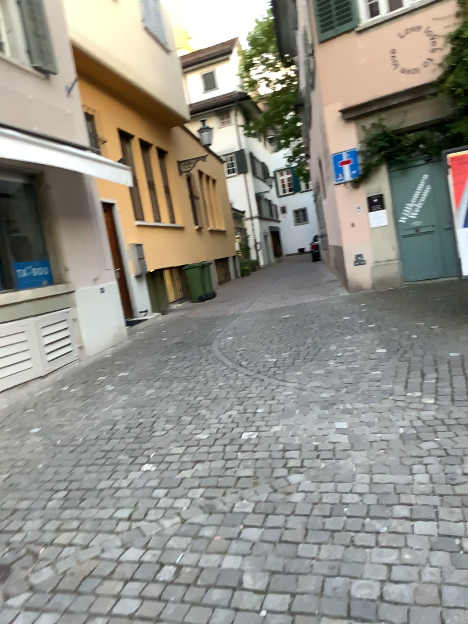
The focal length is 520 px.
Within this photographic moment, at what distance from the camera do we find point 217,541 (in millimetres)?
2412

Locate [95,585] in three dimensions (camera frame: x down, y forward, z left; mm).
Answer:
(1196, 2205, 589)

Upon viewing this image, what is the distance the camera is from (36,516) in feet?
9.42

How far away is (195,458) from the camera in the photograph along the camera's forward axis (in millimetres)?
3361

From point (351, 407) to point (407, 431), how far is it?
0.64m

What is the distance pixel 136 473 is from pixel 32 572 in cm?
95

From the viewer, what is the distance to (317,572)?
210 cm

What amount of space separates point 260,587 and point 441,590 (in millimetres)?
680

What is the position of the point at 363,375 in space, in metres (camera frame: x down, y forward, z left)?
(0.63, 4.66, -1.18)

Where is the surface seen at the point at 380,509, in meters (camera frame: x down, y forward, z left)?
(0.99, 2.50, -0.71)

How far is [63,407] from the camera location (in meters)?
4.82

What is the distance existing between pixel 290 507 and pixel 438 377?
221 centimetres

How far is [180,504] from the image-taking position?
280 cm

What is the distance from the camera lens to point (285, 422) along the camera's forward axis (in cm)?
381

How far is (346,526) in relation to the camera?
7.86 ft

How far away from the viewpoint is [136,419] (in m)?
4.27
